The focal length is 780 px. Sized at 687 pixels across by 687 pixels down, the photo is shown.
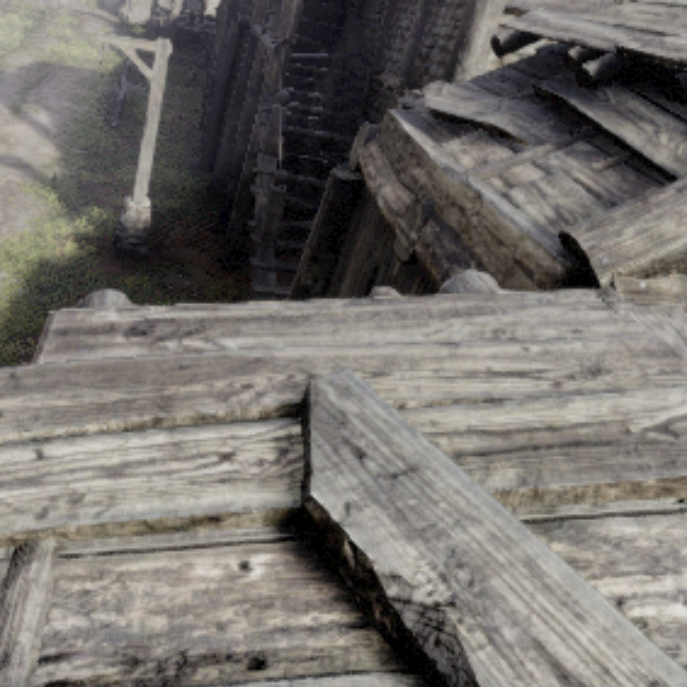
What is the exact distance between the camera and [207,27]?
3342 cm

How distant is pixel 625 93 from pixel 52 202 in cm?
1557

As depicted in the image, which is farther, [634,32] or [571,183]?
[634,32]

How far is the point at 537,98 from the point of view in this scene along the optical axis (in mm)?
6983

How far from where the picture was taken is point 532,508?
2481 mm

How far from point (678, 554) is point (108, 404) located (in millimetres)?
1857

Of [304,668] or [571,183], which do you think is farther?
[571,183]

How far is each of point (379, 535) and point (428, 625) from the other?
269mm

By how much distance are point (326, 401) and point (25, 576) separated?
41.4 inches

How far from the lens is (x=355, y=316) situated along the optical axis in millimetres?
3550

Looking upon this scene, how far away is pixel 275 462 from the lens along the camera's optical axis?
252cm

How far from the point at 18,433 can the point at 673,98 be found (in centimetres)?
500

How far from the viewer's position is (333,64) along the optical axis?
19.6 metres

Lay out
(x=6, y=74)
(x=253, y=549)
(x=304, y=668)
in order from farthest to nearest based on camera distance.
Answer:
1. (x=6, y=74)
2. (x=253, y=549)
3. (x=304, y=668)

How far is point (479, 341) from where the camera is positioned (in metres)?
3.39

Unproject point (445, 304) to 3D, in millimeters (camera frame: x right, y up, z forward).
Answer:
(473, 206, 3696)

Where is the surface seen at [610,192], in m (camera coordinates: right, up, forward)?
(1.73, 1.00, 5.02)

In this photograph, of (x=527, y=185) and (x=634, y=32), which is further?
(x=634, y=32)

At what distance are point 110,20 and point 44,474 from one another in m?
44.3

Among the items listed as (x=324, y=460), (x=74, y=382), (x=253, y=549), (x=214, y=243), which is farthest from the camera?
(x=214, y=243)

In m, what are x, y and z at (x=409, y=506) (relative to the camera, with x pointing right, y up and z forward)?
(0.18, -0.42, 2.29)

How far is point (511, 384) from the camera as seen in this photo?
3030 mm

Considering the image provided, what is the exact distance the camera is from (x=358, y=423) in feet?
8.68
